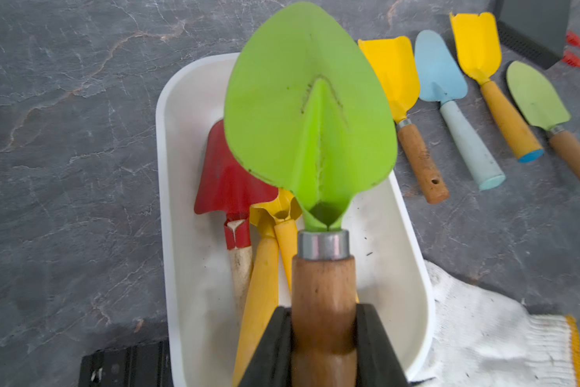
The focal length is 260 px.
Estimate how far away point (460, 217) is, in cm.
27.5
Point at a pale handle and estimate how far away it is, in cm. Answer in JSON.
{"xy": [485, 170], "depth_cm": 25.9}
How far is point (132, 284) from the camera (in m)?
0.205
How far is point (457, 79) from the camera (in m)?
0.328
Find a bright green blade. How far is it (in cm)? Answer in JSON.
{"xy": [537, 100], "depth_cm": 35.0}
